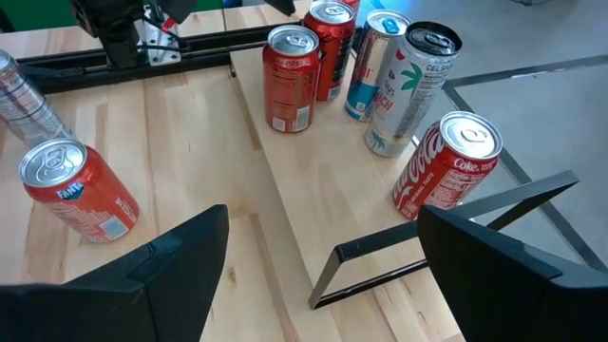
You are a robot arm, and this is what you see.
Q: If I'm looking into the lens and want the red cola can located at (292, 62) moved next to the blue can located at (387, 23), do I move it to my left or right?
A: left
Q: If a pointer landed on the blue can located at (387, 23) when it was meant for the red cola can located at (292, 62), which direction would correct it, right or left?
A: left
